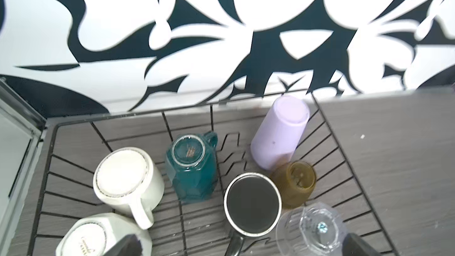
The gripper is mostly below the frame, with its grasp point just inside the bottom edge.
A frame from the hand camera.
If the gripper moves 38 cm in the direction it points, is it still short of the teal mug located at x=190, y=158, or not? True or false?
false
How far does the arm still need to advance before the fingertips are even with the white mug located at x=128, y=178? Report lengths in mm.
171 mm
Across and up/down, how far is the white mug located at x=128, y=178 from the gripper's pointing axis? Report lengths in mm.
left 153 mm, down 102 mm
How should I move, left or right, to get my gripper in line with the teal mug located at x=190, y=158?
left
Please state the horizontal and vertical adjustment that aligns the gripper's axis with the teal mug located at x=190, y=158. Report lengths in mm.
left 63 mm, down 75 mm
